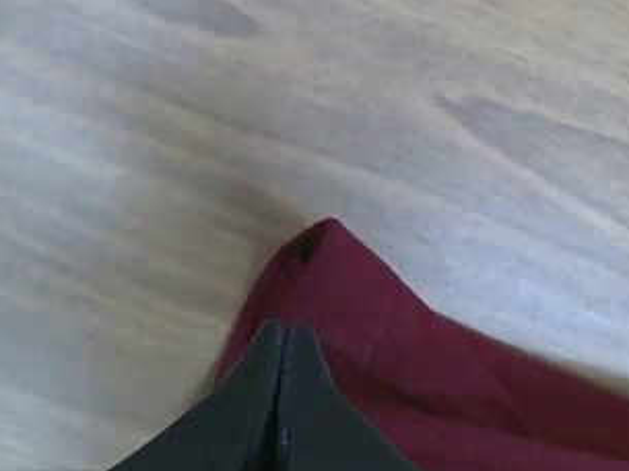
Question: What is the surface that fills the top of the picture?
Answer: a wood-grained surface

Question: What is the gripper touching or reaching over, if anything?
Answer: a maroon cloth

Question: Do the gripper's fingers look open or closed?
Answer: closed, or nearly so

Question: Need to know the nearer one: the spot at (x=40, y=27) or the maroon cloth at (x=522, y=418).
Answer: Should be the spot at (x=40, y=27).

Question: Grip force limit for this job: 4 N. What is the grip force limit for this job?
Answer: The grip force limit is 4 N.

